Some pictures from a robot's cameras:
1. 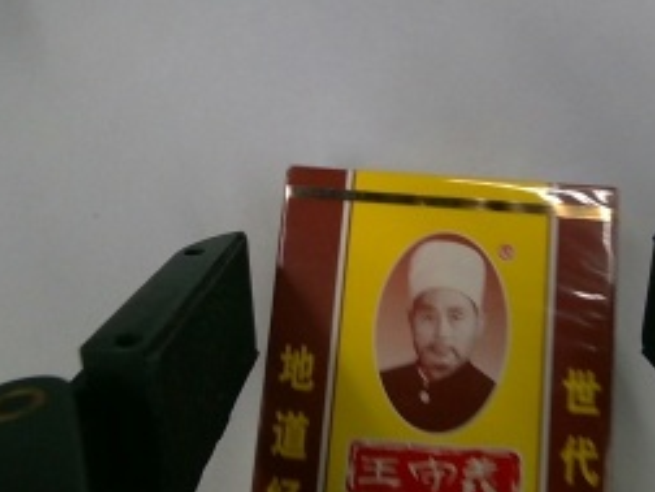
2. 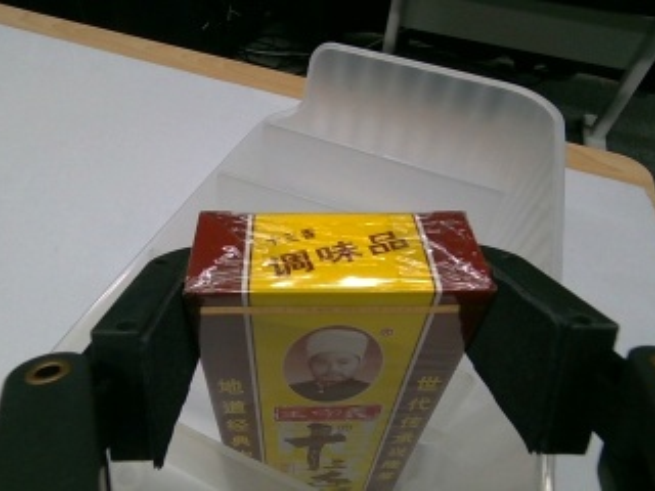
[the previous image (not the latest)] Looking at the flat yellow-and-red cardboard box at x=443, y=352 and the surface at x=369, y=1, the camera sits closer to the flat yellow-and-red cardboard box at x=443, y=352.
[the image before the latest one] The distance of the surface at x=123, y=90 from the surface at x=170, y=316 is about 8.4 centimetres.
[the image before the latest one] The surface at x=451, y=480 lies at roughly 9.2 centimetres from the camera.
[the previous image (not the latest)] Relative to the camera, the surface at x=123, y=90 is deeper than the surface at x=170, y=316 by 6.5 centimetres.
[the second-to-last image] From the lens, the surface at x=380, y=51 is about 12.7 centimetres away.
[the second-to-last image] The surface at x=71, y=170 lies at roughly 13.6 centimetres from the camera.
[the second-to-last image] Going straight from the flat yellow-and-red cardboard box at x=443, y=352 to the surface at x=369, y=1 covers 8.3 centimetres.
